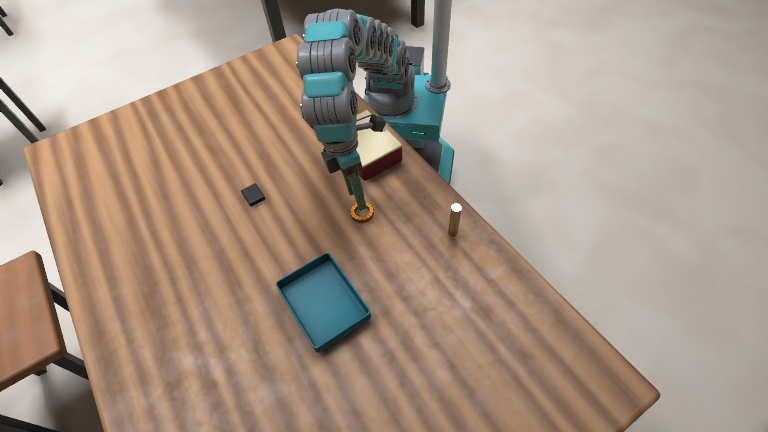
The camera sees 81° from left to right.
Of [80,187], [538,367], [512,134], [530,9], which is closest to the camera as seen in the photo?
[538,367]

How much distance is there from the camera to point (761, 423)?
1375mm

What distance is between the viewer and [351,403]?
763mm

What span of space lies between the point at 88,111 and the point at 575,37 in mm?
2639

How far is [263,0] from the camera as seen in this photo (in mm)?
2011

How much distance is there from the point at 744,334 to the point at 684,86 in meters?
1.289

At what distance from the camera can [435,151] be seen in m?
1.861

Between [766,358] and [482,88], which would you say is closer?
[766,358]

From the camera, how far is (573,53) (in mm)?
2433

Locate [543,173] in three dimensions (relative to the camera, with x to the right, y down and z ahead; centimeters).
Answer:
(69.4, -18.5, 197.2)

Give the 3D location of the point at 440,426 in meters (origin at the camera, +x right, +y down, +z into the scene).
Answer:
(0.092, 0.341, 0.736)

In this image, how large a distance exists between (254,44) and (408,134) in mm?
1537

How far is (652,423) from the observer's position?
1.390m

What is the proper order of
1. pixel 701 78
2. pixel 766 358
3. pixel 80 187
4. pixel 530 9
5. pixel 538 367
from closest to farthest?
1. pixel 538 367
2. pixel 80 187
3. pixel 766 358
4. pixel 701 78
5. pixel 530 9

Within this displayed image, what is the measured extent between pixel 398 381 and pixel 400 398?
0.092 ft

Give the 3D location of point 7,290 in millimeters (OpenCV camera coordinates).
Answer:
(-1011, 200, 1218)

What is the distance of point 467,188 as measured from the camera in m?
1.945

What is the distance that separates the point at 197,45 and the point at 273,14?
2.709 ft

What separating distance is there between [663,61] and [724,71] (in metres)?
0.285

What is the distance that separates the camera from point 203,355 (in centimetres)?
82.3

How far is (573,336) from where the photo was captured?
809mm

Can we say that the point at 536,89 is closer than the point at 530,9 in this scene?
Yes

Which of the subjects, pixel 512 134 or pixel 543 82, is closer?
pixel 512 134
